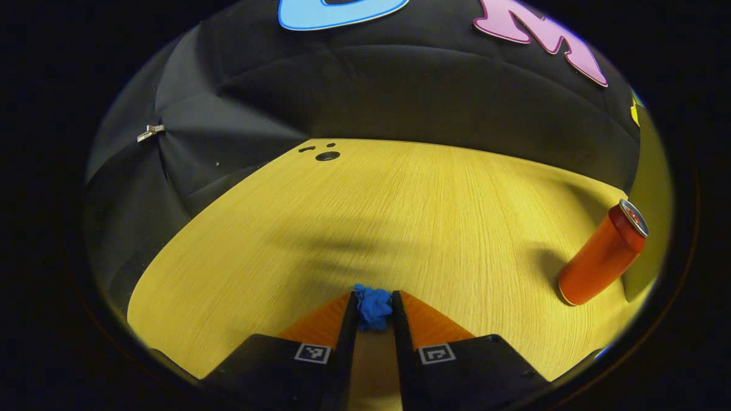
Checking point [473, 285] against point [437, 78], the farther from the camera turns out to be point [437, 78].
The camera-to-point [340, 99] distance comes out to 0.39 metres.
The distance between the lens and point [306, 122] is 0.47 metres.
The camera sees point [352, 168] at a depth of 0.35 metres.
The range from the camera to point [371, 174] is 0.33 metres.
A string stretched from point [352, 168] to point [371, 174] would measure 0.04 metres.
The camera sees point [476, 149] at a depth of 0.41 metres.
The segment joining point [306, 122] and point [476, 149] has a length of 0.43 metres.
